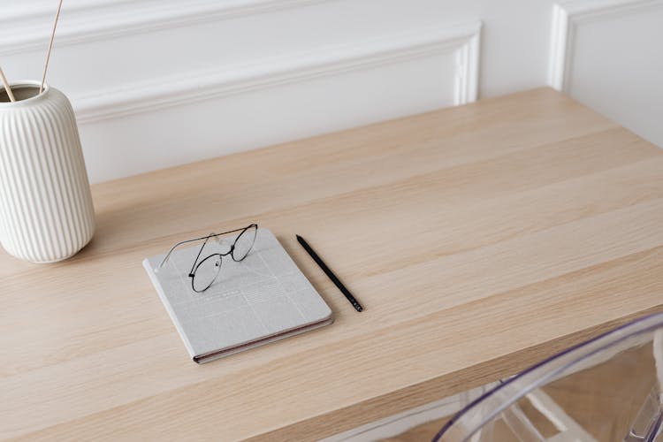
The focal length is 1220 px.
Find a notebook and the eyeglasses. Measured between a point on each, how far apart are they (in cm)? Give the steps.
Notebook: at (239, 299), depth ≈ 138.2 cm
Eyeglasses: at (216, 255), depth ≈ 145.3 cm
Difference across the image ≈ 5.7 cm
Depth difference = 145.3 - 138.2 = 7.1 cm
Distance = √(difference across the image² + depth difference²) = √(5.7² + 7.1²) = 9.1 cm
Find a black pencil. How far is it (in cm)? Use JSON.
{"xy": [330, 274], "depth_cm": 142.7}
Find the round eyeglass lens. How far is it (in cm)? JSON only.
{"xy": [206, 272], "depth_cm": 142.7}
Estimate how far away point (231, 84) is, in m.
1.70
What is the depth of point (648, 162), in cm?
163.5
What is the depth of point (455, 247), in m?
1.47
